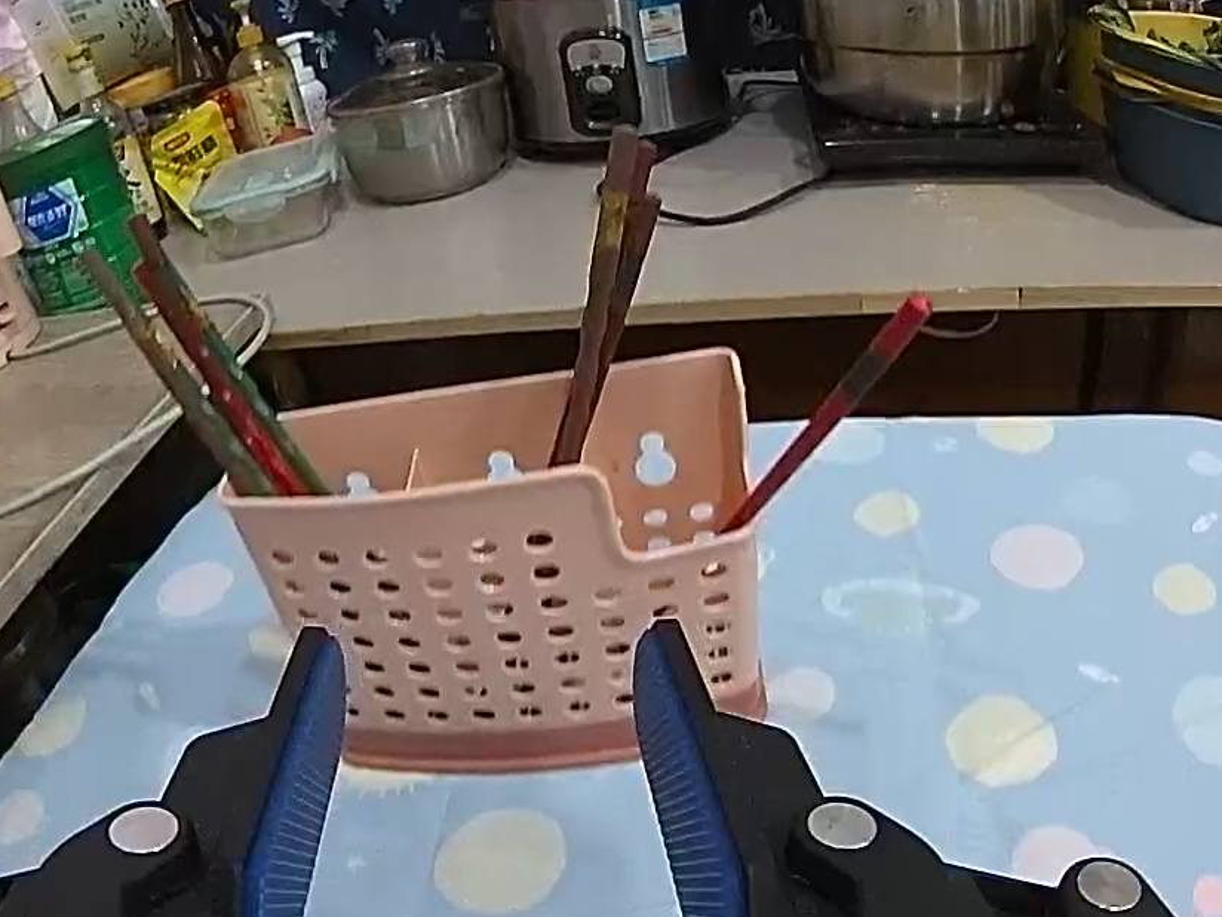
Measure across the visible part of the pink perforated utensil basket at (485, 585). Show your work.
Physical size ~ 17.7 cm
Edge pixels: (278, 611), (753, 541)
Size in the image = sqrt((753 - 278)**2 + (611 - 541)**2) = 480 px
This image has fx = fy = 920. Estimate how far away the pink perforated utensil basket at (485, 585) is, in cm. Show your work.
Distance = focal length * physical size / size in the image = 920 * 17.7 / 480 = 33.9 cm
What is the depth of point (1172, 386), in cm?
64.7
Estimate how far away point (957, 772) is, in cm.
30.5
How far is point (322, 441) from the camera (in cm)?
36.4
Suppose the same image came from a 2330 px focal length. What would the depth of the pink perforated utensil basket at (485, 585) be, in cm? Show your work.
Distance = focal length * physical size / size in the image = 2330 * 17.7 / 480 = 85.9 cm
